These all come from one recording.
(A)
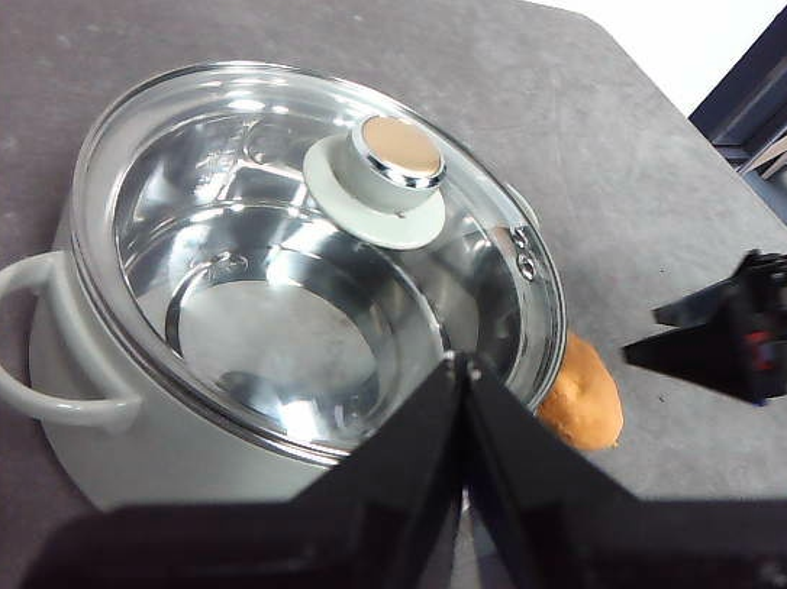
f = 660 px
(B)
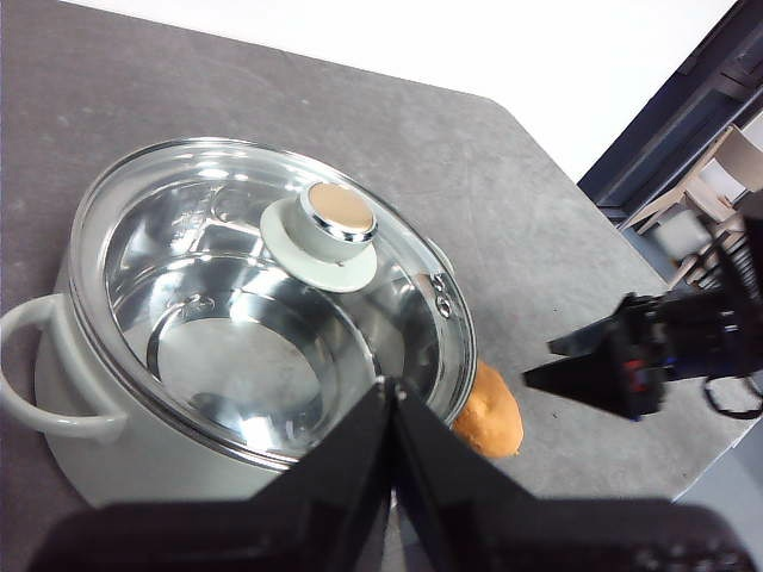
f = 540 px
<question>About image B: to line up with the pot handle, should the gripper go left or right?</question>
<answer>Left</answer>
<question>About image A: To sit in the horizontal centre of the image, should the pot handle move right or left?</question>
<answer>Right</answer>
